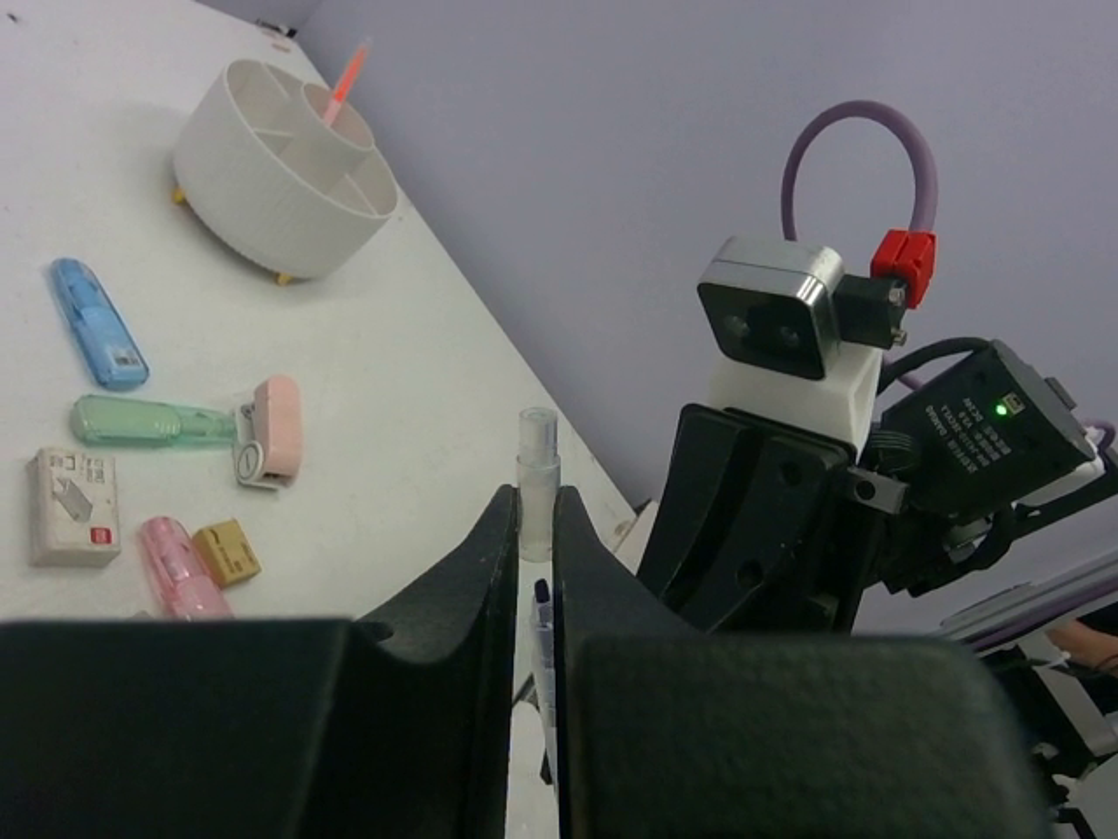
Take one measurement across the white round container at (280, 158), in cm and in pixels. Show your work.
True size ≈ 11.3 cm
Edge pixels: (229, 246), (324, 119)
Size in pixels = √((324 - 229)² + (246 - 119)²) = 159 px
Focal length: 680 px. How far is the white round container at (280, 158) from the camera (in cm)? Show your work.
Distance = focal length · true size / size in pixels = 680 · 11.3 / 159 = 48.3 cm
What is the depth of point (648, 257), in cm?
77.0
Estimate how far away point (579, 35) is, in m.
0.742
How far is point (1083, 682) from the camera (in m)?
0.727
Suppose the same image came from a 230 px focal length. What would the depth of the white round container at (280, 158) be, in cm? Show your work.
Distance = focal length · true size / size in pixels = 230 · 11.3 / 159 = 16.3 cm
